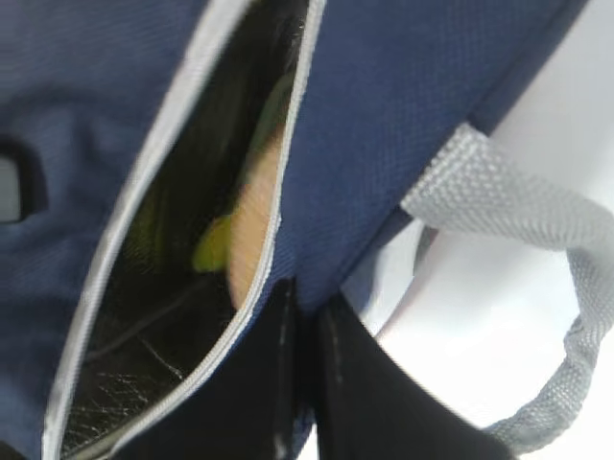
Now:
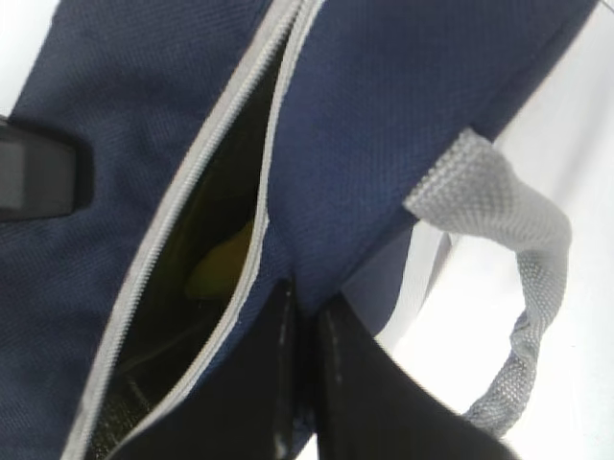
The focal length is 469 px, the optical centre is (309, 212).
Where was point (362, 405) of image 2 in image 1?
on the gripper
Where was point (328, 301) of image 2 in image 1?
on the gripper
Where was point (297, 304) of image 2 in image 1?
on the gripper
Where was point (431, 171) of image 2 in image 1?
moved
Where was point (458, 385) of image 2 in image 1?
out of view
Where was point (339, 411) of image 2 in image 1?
on the gripper
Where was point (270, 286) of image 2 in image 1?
moved
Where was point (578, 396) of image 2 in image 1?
out of view
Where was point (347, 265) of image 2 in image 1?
moved
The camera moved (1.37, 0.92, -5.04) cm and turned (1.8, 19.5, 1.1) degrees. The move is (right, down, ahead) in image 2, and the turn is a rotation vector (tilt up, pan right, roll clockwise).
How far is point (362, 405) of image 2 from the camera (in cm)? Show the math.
Same point in image 1: it moves with the camera, so can't triangulate
Depth by eye: about 6.7 cm
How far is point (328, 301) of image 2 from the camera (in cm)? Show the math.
Same point in image 1: it moves with the camera, so can't triangulate
Depth by eye: about 10.2 cm
